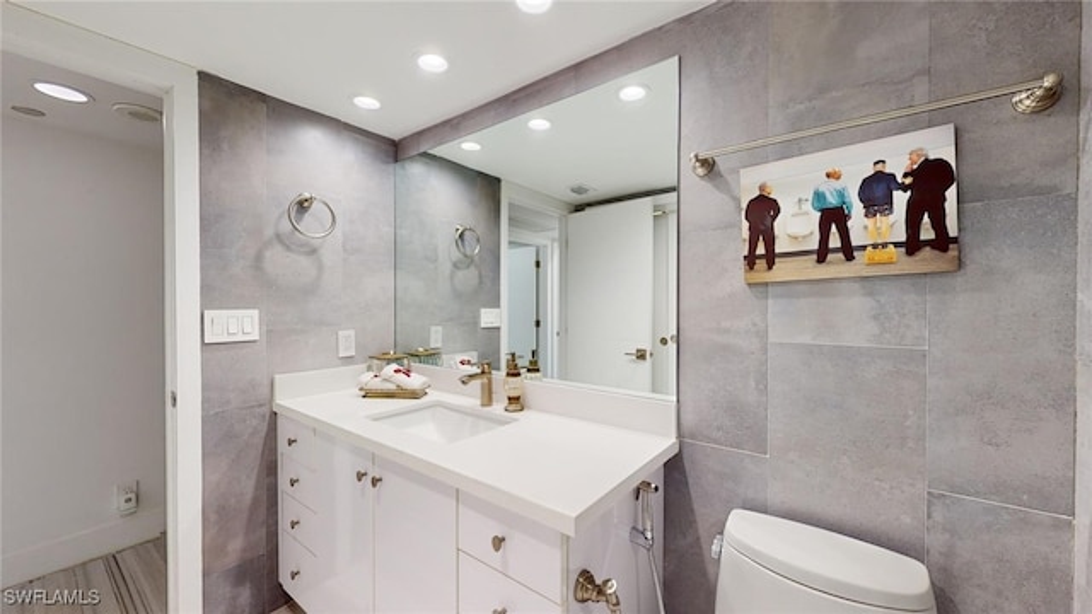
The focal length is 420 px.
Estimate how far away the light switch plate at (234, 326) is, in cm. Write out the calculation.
Endpoints: (202, 326), (260, 324)
True size: about 23.3 cm
Apparent size = sqrt((260 - 202)^2 + (326 - 324)^2) = 58 px
Depth = focal length * true size / apparent size = 420 * 23.3 / 58 = 168.7 cm
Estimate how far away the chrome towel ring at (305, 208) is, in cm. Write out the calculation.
Endpoints: (286, 216), (337, 216)
True size: about 23.0 cm
Apparent size = 337 - 286 = 51 px
Depth = focal length * true size / apparent size = 420 * 23.0 / 51 = 189.4 cm
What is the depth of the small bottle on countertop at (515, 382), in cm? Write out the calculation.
Endpoints: (513, 352), (514, 412)
True size: about 23.6 cm
Apparent size = sqrt((514 - 513)^2 + (412 - 352)^2) = 60 px
Depth = focal length * true size / apparent size = 420 * 23.6 / 60 = 165.2 cm
